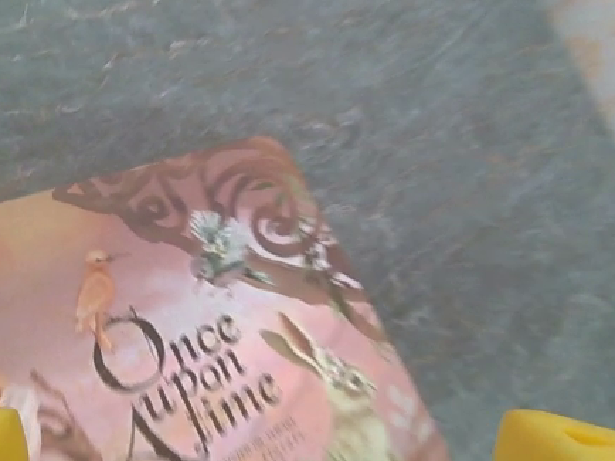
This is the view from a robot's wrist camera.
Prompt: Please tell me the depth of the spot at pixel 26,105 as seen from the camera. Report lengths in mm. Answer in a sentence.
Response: The z-distance from the camera to the spot at pixel 26,105 is 301 mm.

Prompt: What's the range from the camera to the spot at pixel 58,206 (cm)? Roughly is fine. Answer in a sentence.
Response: The spot at pixel 58,206 lies at roughly 20 cm from the camera.

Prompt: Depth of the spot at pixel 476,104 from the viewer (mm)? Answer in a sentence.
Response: Measured from the camera, the spot at pixel 476,104 is 517 mm away.

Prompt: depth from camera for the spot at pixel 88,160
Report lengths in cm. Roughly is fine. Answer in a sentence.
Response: From the viewpoint of this photo, the spot at pixel 88,160 is 31 cm away.

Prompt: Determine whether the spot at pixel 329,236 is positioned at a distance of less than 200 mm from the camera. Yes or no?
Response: no

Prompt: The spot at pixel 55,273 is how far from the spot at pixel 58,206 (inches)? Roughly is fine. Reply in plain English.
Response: Straight-line distance, the spot at pixel 58,206 to the spot at pixel 55,273: 1 in.

